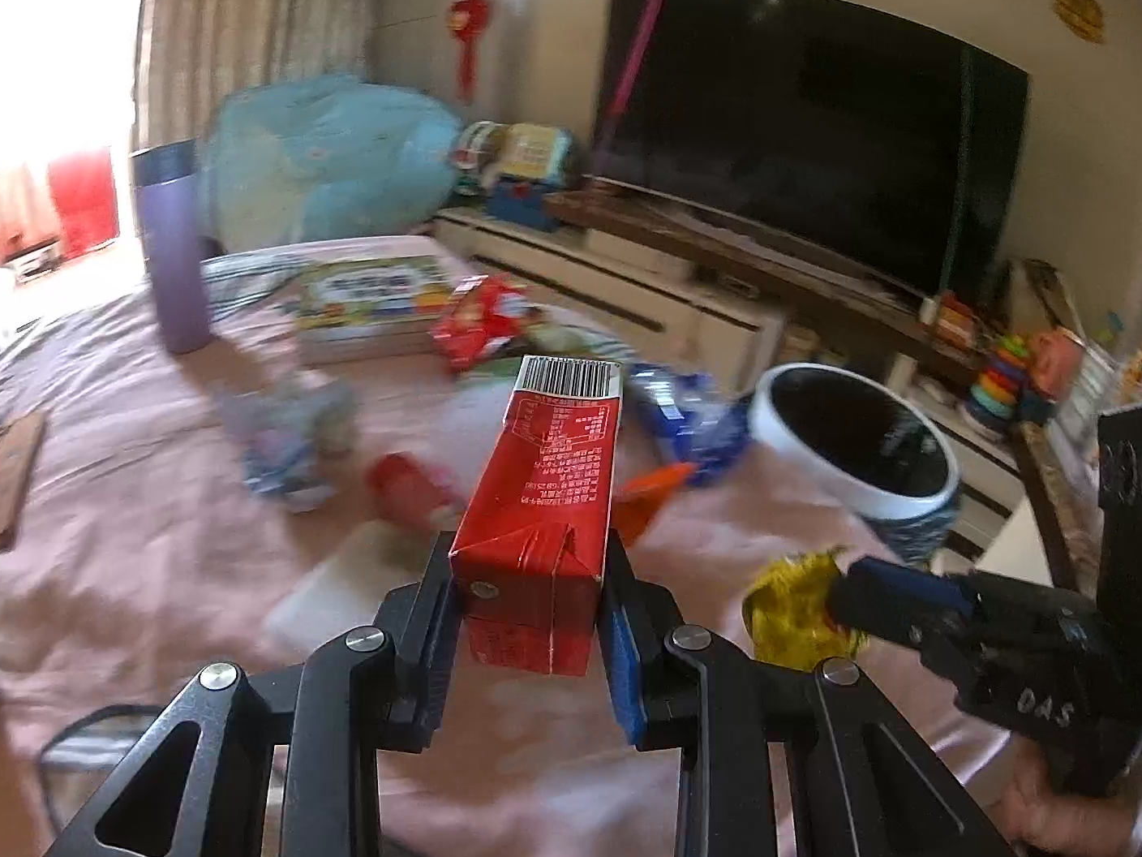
The red packet near (527, 551) lies, in relation to the pink cover near (144, 570), on the right side of it in the image.
Since the blue wrapper near (698, 427) won't move, the pink cover near (144, 570) must go to the right in the image to meet it.
versus the red packet near (527, 551), the blue wrapper near (698, 427) in camera depth: farther
toward the blue wrapper near (698, 427), the camera-relative depth direction for the pink cover near (144, 570): farther
